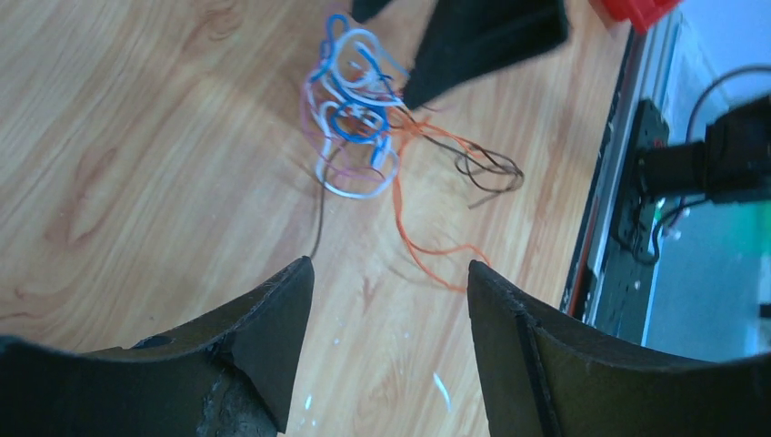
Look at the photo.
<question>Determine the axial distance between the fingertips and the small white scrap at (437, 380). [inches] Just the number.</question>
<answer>0.4</answer>
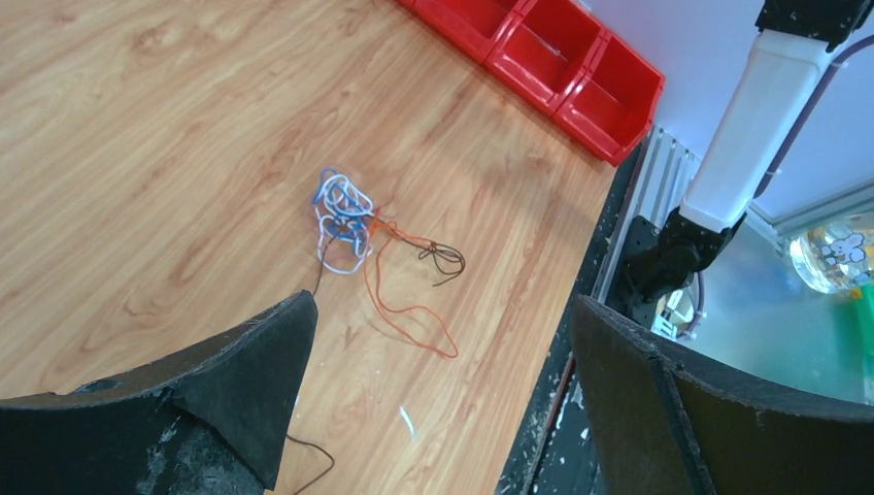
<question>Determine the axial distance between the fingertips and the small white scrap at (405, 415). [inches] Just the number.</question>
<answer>2.6</answer>
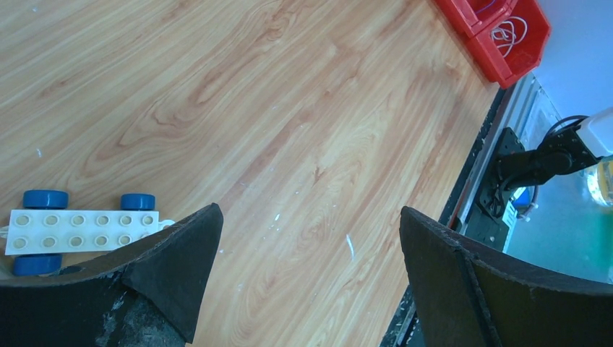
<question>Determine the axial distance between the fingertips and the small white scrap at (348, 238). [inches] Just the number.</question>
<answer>4.2</answer>
